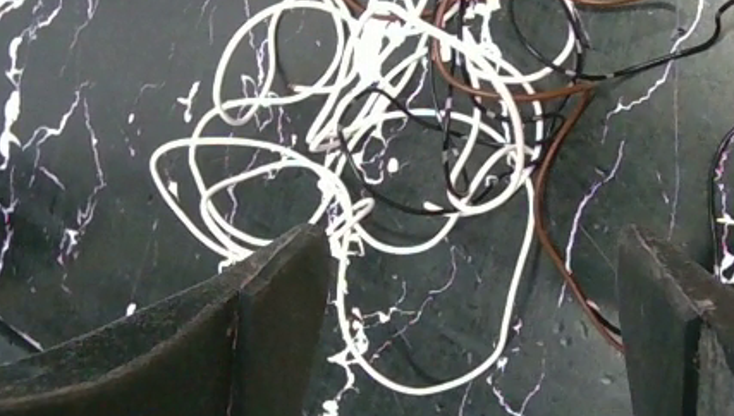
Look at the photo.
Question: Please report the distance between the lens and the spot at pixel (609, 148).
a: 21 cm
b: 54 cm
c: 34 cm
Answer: a

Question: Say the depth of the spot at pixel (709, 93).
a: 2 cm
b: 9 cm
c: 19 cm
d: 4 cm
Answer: c

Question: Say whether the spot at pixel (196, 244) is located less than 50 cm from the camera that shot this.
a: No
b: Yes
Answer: b

